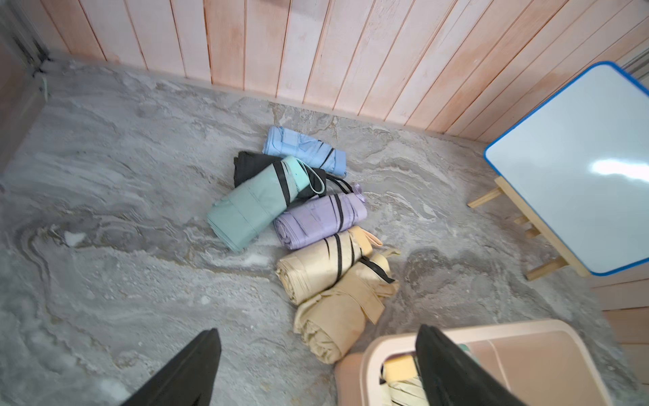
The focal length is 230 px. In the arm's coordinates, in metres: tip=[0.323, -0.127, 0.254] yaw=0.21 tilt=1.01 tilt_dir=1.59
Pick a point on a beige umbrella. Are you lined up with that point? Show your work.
Beige umbrella: at (330, 317)
Where the gripper would land, going straight down: (266, 341)
Offset right in the picture ≈ 0.069 m
Offset up in the picture ≈ 0.023 m
Picture right, in the arm's axes = (cos(yaw), sin(yaw)) = (cos(0.21), sin(0.21)) = (0.978, 0.208)
Picture up, in the arm's axes = (-sin(yaw), cos(yaw)) = (-0.208, 0.978)
Move = offset right * picture right + offset up * picture up = 0.069 * (0.978, 0.208) + 0.023 * (-0.208, 0.978) = (0.063, 0.037) m
Goal = tip + move = (0.323, -0.127) + (0.063, 0.037) = (0.386, -0.090) m
Length of the move = sqrt(0.063^2 + 0.037^2) = 0.073 m
Lined up (within 0.02 m)? 0.073 >= 0.02, so no
